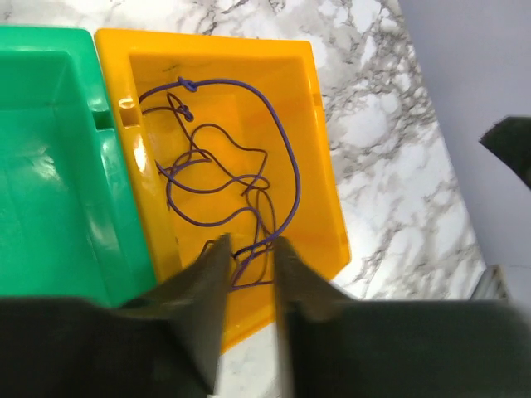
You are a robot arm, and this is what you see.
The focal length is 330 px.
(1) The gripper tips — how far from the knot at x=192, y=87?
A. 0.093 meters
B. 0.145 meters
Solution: A
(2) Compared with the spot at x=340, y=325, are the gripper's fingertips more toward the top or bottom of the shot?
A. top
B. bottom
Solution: A
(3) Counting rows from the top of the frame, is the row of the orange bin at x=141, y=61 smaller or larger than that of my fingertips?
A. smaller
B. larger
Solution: A
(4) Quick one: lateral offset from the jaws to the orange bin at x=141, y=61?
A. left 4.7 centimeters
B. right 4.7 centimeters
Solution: A
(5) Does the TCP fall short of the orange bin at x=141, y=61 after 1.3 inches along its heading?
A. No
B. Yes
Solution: B
